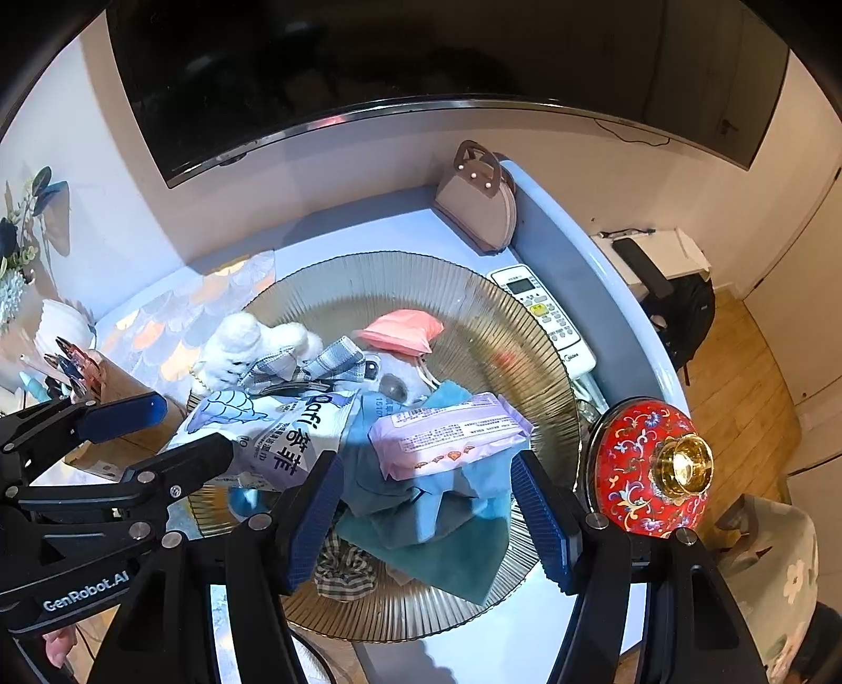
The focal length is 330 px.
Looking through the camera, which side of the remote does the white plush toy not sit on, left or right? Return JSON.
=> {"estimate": "right"}
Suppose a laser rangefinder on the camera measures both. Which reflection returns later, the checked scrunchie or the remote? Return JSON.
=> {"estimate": "the remote"}
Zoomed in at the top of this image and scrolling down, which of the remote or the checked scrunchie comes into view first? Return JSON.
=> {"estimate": "the remote"}
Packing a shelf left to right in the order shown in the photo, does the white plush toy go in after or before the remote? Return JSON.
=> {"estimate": "before"}
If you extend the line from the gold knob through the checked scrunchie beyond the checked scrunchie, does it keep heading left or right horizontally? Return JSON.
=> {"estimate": "left"}
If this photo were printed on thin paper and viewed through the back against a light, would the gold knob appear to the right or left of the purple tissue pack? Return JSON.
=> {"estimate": "left"}
